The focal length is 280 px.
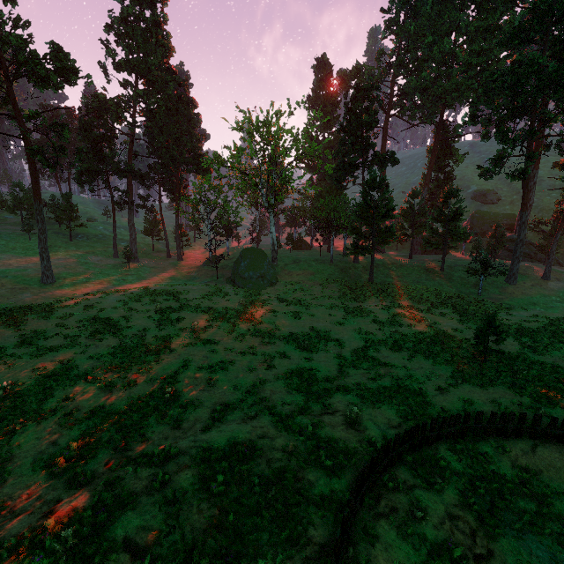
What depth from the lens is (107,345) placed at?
19.7 metres

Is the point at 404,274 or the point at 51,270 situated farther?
the point at 404,274

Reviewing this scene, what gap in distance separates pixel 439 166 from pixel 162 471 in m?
62.0

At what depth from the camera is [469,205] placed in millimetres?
69875

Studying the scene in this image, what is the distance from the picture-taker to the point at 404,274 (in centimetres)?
4025

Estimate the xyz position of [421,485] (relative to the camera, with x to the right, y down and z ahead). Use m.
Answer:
(5.01, 7.29, 10.12)

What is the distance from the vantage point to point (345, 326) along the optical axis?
84.3ft

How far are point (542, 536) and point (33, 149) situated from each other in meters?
41.9

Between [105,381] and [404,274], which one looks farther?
[404,274]

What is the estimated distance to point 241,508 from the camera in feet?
26.0

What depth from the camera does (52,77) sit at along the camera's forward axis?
89.6ft

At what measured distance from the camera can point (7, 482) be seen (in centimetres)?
964

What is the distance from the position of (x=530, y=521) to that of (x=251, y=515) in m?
10.3

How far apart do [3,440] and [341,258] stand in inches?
1666

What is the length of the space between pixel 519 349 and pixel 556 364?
88.4 inches

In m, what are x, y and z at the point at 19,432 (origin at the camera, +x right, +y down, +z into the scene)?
(-11.14, 6.39, 11.98)

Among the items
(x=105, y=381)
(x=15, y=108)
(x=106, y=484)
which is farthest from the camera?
(x=15, y=108)

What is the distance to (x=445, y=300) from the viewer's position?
32.8m

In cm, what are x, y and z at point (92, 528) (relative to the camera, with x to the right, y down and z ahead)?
(-476, 617, 706)

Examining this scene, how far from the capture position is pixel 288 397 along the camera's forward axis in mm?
14797

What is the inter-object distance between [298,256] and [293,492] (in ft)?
133

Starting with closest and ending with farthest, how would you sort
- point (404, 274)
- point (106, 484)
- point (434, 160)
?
1. point (106, 484)
2. point (404, 274)
3. point (434, 160)

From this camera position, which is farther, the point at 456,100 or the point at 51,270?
the point at 456,100
